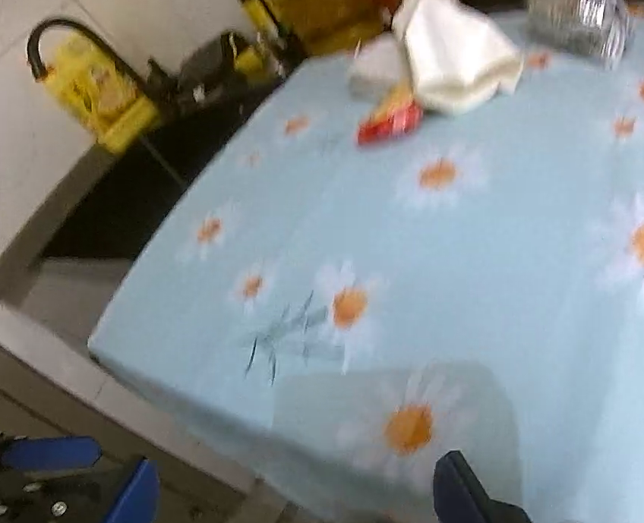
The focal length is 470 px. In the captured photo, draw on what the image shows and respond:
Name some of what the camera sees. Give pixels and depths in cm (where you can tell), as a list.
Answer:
- clear plastic bottle [578, 18]
- white crumpled paper [457, 48]: 27.7 cm
- red wrapper [389, 117]: 30.5 cm

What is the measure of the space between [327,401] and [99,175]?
2.346 feet

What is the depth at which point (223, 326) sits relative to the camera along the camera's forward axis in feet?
0.881

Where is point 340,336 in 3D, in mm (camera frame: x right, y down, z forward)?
(9, 35, 217)

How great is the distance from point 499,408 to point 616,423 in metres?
0.044

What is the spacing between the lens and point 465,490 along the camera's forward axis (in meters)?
0.090

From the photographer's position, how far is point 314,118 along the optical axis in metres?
0.410

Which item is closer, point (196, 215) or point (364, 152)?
point (364, 152)

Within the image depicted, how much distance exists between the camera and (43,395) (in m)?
0.752

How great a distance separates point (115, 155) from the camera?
2.560 ft

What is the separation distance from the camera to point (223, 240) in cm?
33.7

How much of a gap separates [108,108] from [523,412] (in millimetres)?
829

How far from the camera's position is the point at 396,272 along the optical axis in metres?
0.227

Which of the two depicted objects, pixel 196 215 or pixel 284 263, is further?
pixel 196 215

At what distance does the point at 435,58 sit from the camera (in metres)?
0.271

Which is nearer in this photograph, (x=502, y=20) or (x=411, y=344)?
(x=411, y=344)

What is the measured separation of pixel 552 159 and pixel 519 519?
0.662 ft

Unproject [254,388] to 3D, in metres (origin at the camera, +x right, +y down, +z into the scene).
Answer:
(-0.033, 0.062, 0.222)
